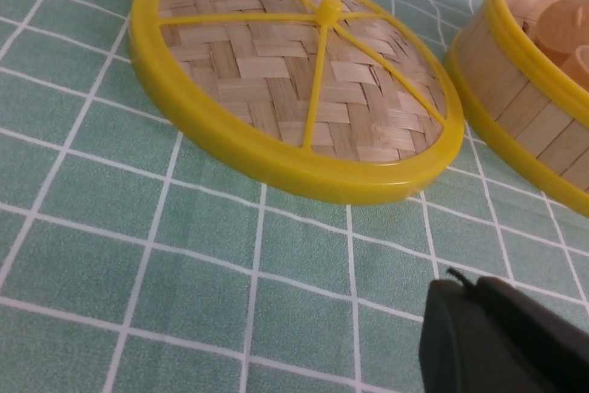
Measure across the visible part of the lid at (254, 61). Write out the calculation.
Physical size ~ 20.4 cm
Edge pixels: (132, 4), (455, 156)
Apparent size = sqrt((455 - 132)**2 + (156 - 4)**2) = 357 px
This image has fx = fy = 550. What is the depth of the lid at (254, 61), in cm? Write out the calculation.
Depth = focal length * physical size / apparent size = 550 * 20.4 / 357 = 31.4 cm
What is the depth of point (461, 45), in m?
0.402
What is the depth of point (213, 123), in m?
0.265
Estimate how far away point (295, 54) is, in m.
0.303
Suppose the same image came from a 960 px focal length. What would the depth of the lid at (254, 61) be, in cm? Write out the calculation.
Depth = focal length * physical size / apparent size = 960 * 20.4 / 357 = 54.9 cm
